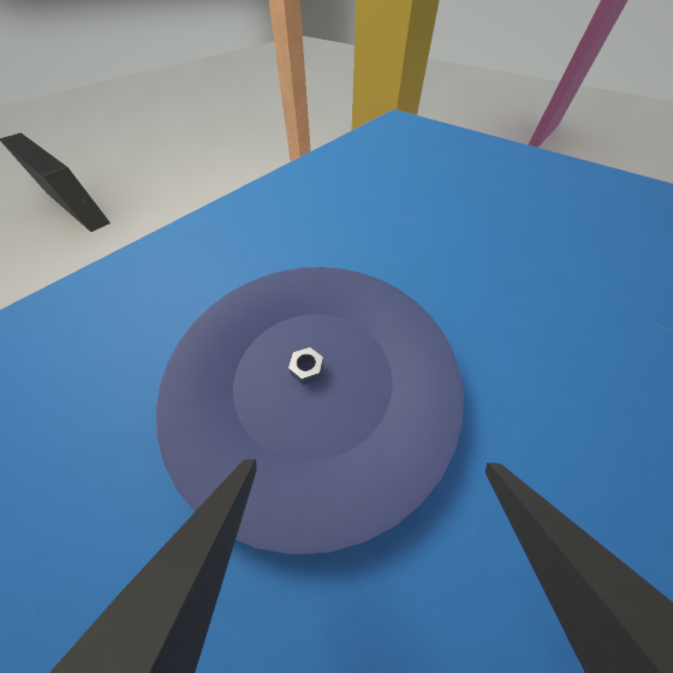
The scene depth at the plate at column 321, row 430 is 157 mm.
The photo places the nut at column 303, row 358 at a depth of 178 mm.
Between the spot at pixel column 101, row 381 and the spot at pixel column 283, row 591, the nearer to the camera turns out to be the spot at pixel column 283, row 591.
The camera is separated from the spot at pixel column 353, row 529 by 122 mm.
Seen from the camera, the spot at pixel column 529, row 429 lies at a depth of 160 mm.
From where the picture was taken, the spot at pixel column 344, row 433 is about 156 mm away.
Straight-line distance, the nut at column 303, row 358 to the plate at column 321, row 430: 47 mm.
